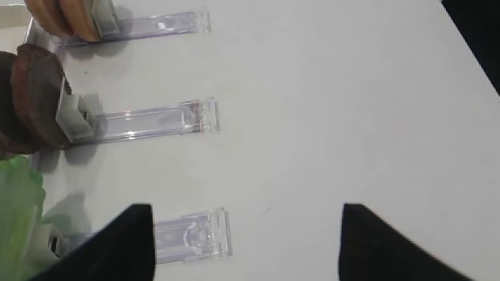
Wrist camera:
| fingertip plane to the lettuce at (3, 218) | 13.2cm |
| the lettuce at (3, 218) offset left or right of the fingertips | Left 15.4cm |
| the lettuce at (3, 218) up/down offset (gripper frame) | Down 7.6cm |
